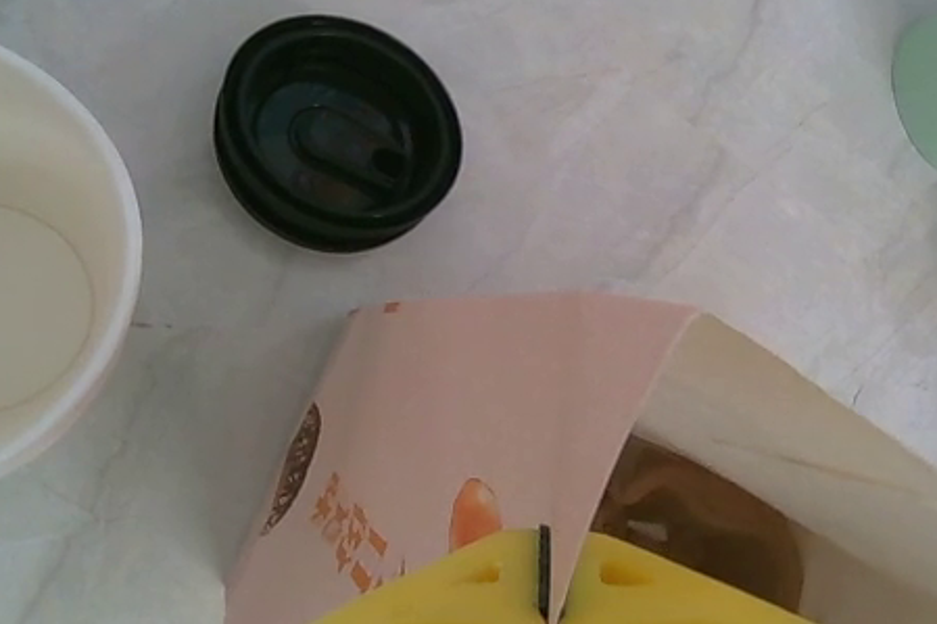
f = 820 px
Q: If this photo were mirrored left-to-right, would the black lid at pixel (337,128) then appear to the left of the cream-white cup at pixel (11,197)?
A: Yes.
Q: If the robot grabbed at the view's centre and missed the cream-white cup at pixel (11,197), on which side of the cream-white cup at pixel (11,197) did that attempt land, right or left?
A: Right.
